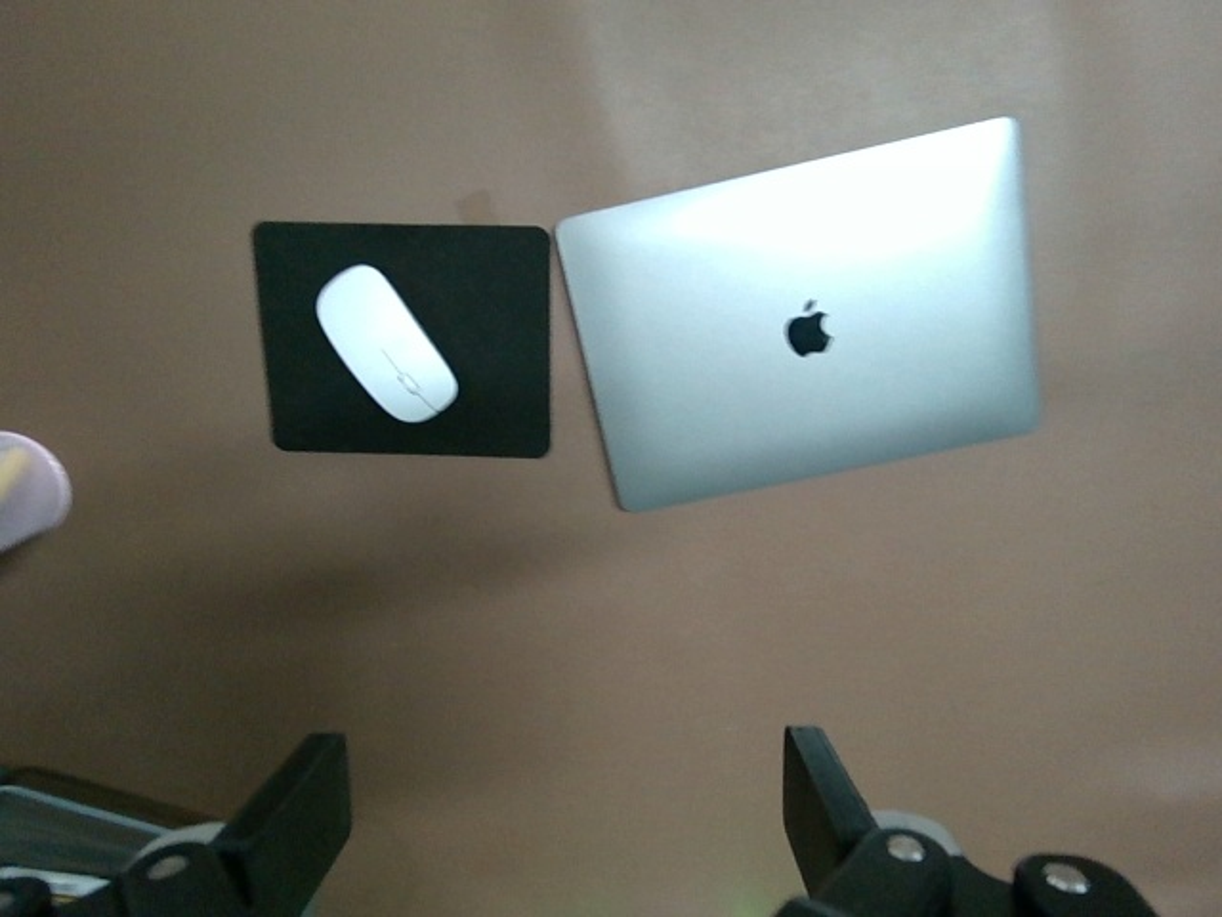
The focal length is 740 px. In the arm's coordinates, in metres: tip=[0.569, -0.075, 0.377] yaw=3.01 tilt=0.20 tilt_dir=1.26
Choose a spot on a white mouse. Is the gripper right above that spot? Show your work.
White mouse: pixel (371, 325)
Going straight down, the gripper lands at: (621, 405)
Gap right in the picture ≈ -0.167 m
Gap up in the picture ≈ 0.060 m
Picture right, in the arm's axes = (cos(yaw), sin(yaw)) = (cos(3.01), sin(3.01)) = (-0.991, 0.131)
Picture up, in the arm's axes = (-sin(yaw), cos(yaw)) = (-0.131, -0.991)
Move = gap right × picture right + gap up × picture up = -0.167 × (-0.991, 0.131) + 0.060 × (-0.131, -0.991) = (0.158, -0.081) m
Target = tip + move = (0.569, -0.075) + (0.158, -0.081) = (0.727, -0.156) m
Distance to move = √(0.158² + (-0.081)²) = 0.178 m
Lined up (within 0.02 m)? 0.178 ≥ 0.02, so no
